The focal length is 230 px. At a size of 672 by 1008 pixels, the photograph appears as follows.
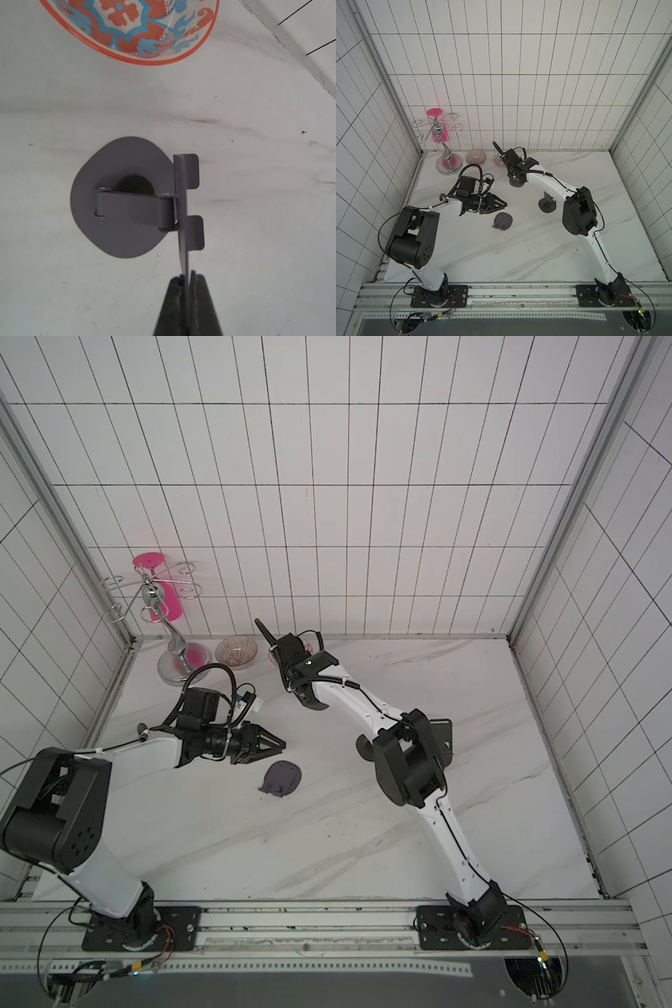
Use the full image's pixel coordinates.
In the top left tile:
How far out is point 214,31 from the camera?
0.201 metres

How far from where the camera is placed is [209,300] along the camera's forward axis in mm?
79

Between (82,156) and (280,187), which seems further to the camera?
(280,187)

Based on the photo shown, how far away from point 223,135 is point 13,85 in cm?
15.7

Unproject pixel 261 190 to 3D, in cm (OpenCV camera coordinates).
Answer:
(9.4, 2.1, 22.2)

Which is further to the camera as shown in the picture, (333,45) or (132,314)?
(333,45)

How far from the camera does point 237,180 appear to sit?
0.692 ft

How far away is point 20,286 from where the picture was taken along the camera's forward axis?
15.0cm

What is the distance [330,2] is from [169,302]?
304 millimetres

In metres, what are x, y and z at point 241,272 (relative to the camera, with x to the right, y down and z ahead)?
(0.069, 0.091, 0.213)

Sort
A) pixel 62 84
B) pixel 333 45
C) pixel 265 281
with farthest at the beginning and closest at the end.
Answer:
pixel 333 45 → pixel 265 281 → pixel 62 84

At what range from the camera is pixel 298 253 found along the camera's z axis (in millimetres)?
242

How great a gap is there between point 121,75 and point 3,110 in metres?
0.076

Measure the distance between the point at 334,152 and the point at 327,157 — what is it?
0.016 metres

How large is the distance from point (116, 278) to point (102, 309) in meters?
0.020

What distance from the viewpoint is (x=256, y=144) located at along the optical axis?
0.721 ft

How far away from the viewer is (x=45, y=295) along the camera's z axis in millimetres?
155

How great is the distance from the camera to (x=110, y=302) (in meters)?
0.169

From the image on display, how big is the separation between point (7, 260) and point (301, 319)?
0.915 ft

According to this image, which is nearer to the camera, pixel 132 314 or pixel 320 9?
pixel 132 314

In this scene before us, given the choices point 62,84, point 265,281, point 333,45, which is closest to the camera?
point 62,84

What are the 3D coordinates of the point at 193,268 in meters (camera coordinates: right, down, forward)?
(0.023, 0.078, 0.195)

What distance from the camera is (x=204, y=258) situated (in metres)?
0.199
